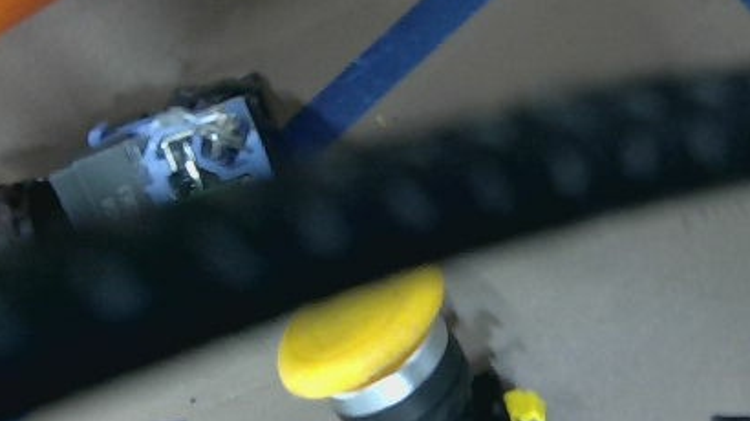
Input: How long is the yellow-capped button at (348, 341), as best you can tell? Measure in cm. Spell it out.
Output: three centimetres
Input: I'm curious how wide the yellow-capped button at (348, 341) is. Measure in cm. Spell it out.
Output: two centimetres
